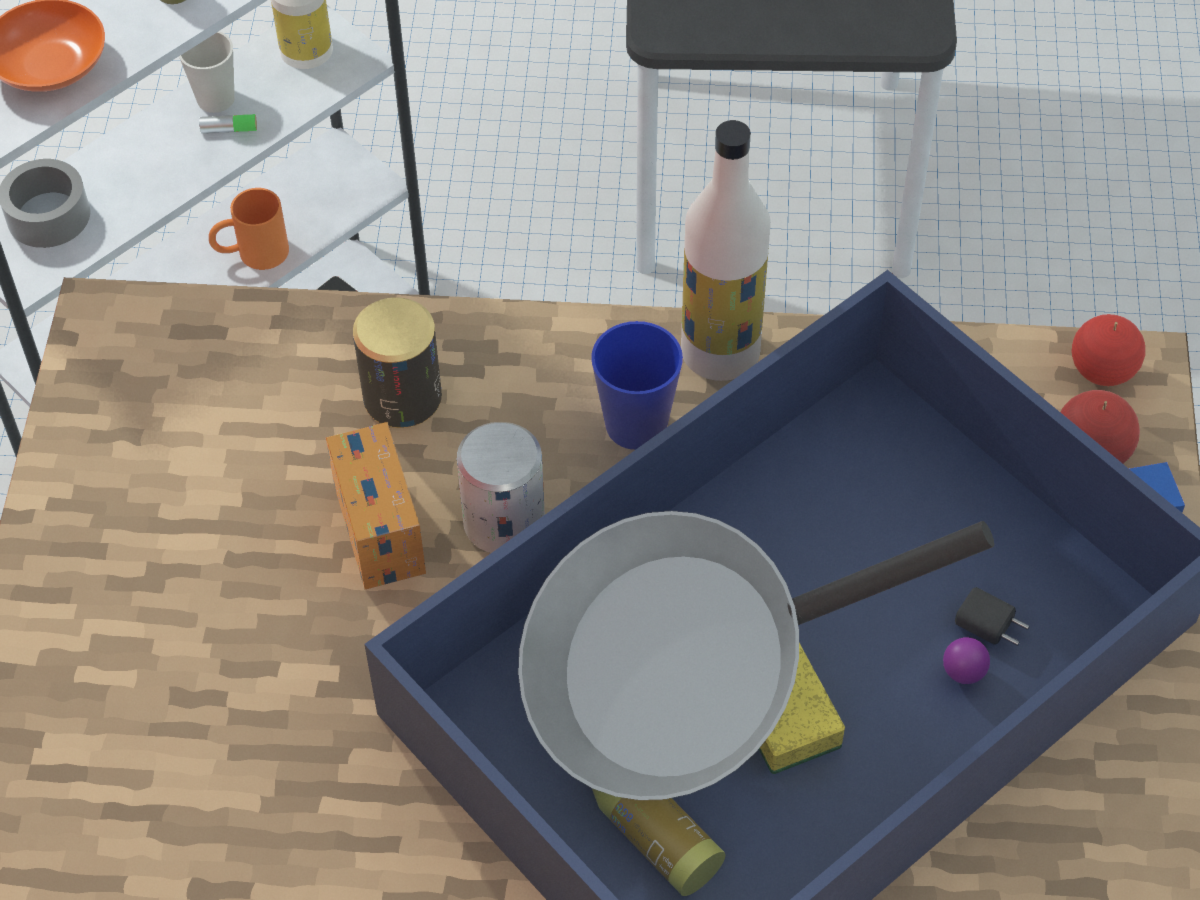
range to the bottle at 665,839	1.85 m
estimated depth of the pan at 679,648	1.90 m
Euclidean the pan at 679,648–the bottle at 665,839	0.16 m
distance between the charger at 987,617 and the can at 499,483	0.44 m
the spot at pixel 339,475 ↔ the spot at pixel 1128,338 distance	0.74 m
